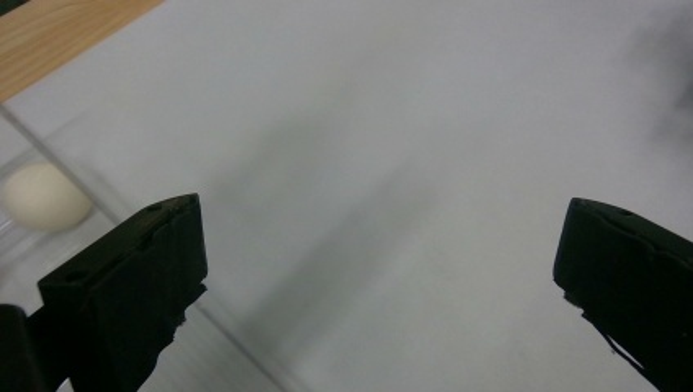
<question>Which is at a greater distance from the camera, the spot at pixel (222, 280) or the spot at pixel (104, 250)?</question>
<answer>The spot at pixel (222, 280)</answer>
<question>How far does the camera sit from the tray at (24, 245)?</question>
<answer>Around 0.217 m</answer>
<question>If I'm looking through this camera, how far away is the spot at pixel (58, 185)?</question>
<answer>Around 0.193 m</answer>
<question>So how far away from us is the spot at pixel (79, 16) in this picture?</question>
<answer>Around 0.289 m</answer>
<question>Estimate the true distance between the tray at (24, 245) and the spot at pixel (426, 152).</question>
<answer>Around 0.267 m</answer>
